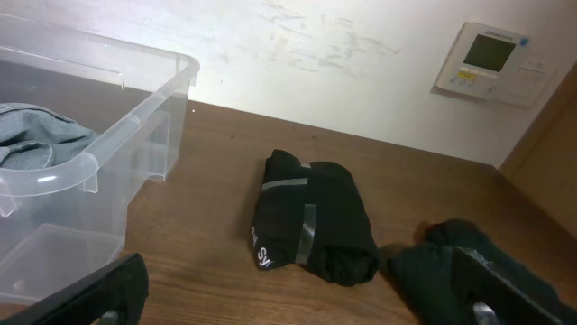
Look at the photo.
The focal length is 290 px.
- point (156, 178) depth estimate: 368 mm.
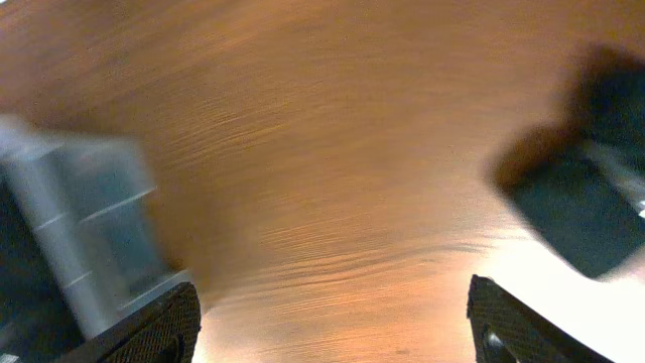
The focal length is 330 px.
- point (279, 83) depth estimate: 341 mm.
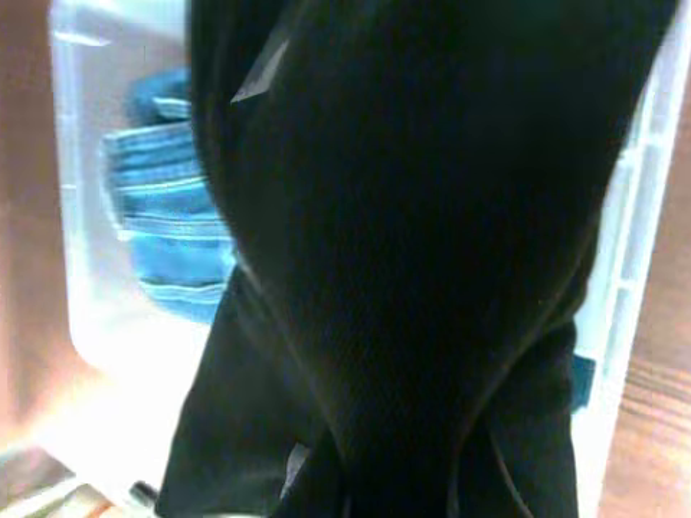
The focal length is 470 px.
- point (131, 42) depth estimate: 370 mm.
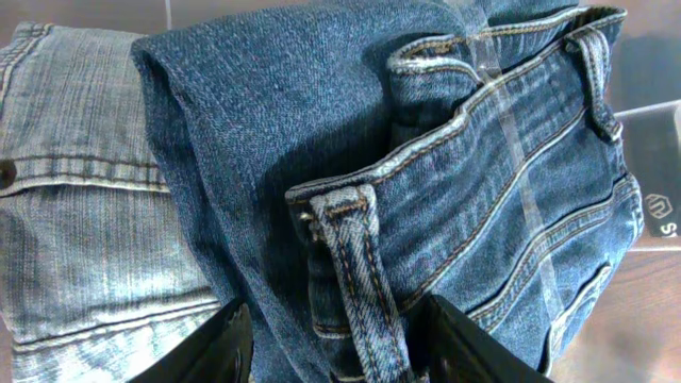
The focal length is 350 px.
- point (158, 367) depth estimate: 60 mm.
